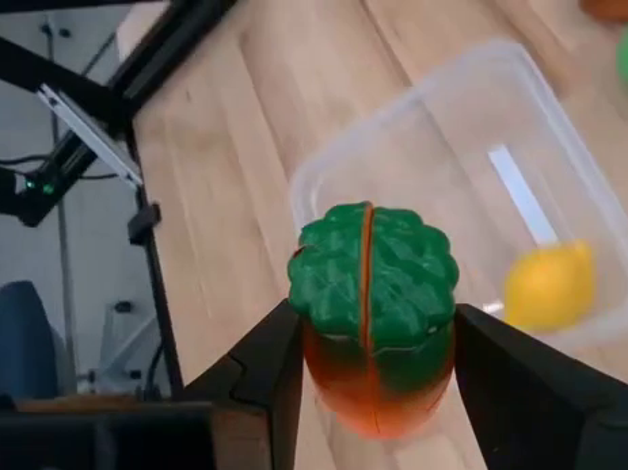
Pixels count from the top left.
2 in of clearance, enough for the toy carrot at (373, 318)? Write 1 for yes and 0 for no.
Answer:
1
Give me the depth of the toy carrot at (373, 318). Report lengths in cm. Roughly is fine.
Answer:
around 9 cm
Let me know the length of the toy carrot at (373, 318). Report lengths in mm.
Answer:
around 52 mm
